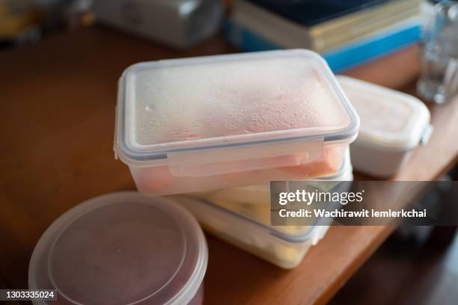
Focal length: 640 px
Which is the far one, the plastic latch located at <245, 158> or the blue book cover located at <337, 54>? The blue book cover
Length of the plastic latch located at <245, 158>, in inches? 4.8 inches
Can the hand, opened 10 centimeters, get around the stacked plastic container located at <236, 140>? Nope
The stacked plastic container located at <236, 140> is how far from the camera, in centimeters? 49.5 centimeters
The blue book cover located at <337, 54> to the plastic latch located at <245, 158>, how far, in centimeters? 33.2 centimeters
